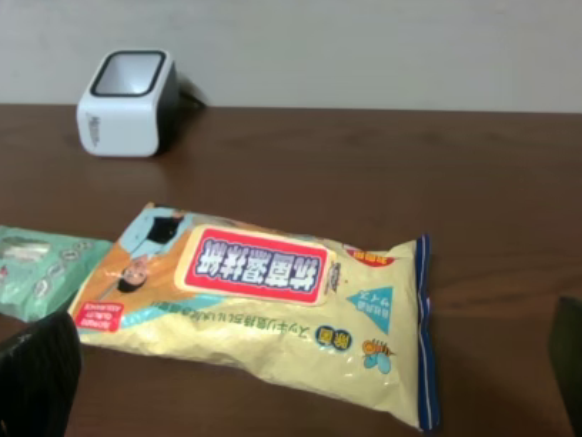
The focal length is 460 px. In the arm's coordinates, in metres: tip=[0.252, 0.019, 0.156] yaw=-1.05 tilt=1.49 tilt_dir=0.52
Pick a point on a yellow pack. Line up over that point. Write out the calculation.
Yellow pack: pixel (213, 289)
Where the gripper would land: below the picture
Gap right in the picture ~ -0.056 m
Gap up in the picture ~ 0.139 m
Picture right, in the arm's axes = (cos(yaw), sin(yaw)) = (cos(-1.05), sin(-1.05)) = (0.498, -0.867)
Picture up, in the arm's axes = (-sin(yaw), cos(yaw)) = (0.867, 0.498)
Move = gap right * picture right + gap up * picture up = -0.056 * (0.498, -0.867) + 0.139 * (0.867, 0.498) = (0.093, 0.118) m
New position = tip + move = (0.252, 0.019) + (0.093, 0.118) = (0.345, 0.137) m
Length of the move = sqrt(0.093**2 + 0.118**2) = 0.150 m
Lined up before moving (within 0.02 m)? 0.150 >= 0.02, so no
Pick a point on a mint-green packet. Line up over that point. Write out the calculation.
Mint-green packet: pixel (16, 273)
Where the gripper would land: below the picture
Gap right in the picture ~ -0.193 m
Gap up in the picture ~ 0.167 m
Picture right, in the arm's axes = (cos(yaw), sin(yaw)) = (cos(-1.05), sin(-1.05)) = (0.498, -0.867)
Picture up, in the arm's axes = (-sin(yaw), cos(yaw)) = (0.867, 0.498)
Move = gap right * picture right + gap up * picture up = -0.193 * (0.498, -0.867) + 0.167 * (0.867, 0.498) = (0.049, 0.250) m
New position = tip + move = (0.252, 0.019) + (0.049, 0.250) = (0.301, 0.269) m
Length of the move = sqrt(0.049**2 + 0.250**2) = 0.255 m
Lined up before moving (within 0.02 m)? 0.255 >= 0.02, so no
